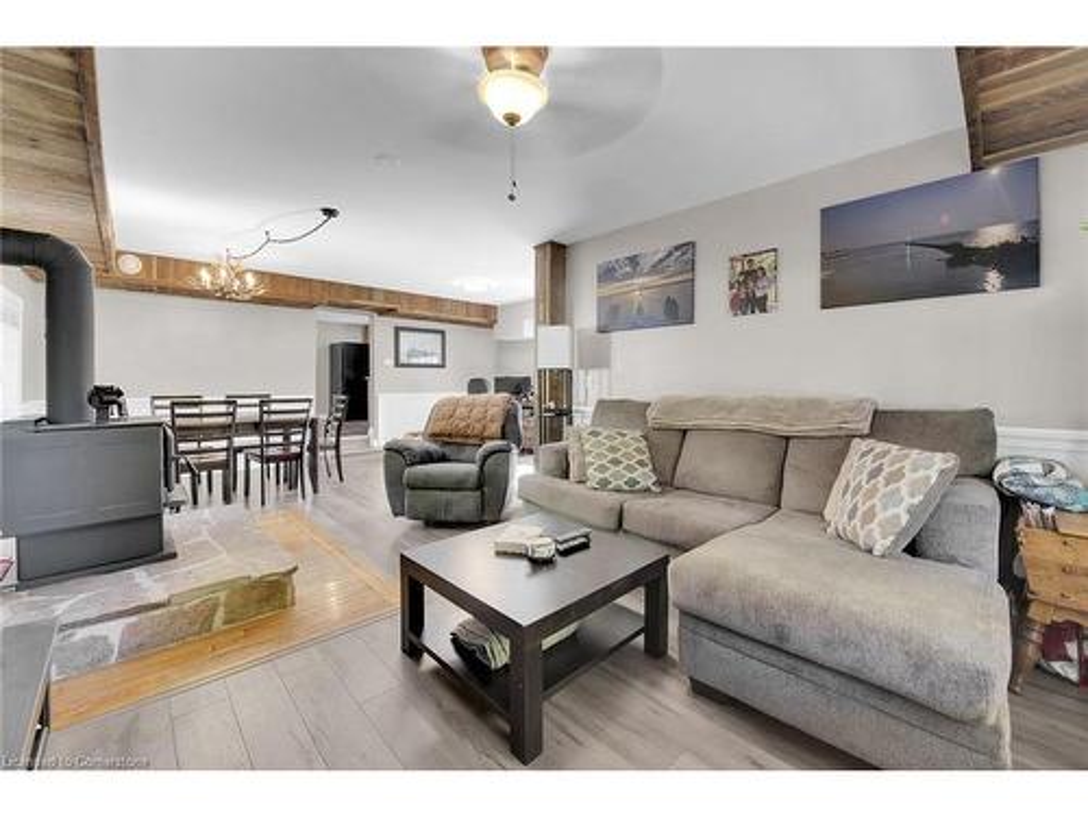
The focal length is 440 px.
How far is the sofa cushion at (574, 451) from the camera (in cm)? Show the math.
Opposite edges: (574, 426), (578, 483)
True size ≈ 37.2 cm
Apparent size = √((578 − 574)² + (483 − 426)²) = 57 px
Distance from the camera = focal length × true size ÷ apparent size = 440 × 37.2 ÷ 57 = 287.2 cm
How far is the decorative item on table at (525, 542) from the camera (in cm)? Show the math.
Opposite edges: (494, 541), (557, 552)
True size ≈ 24.5 cm
Apparent size = √((557 − 494)² + (552 − 541)²) = 64 px
Distance from the camera = focal length × true size ÷ apparent size = 440 × 24.5 ÷ 64 = 168.4 cm
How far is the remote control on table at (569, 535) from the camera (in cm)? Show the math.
Opposite edges: (551, 537), (590, 533)
True size ≈ 15.9 cm
Apparent size = √((590 − 551)² + (537 − 533)²) = 39 px
Distance from the camera = focal length × true size ÷ apparent size = 440 × 15.9 ÷ 39 = 179.4 cm
